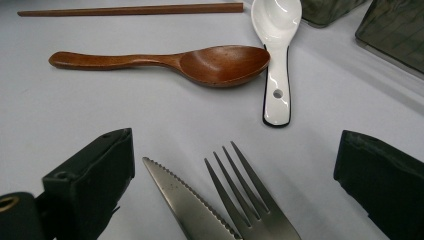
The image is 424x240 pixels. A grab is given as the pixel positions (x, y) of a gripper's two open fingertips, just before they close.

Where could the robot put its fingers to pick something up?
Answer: [[128, 92], [199, 42]]

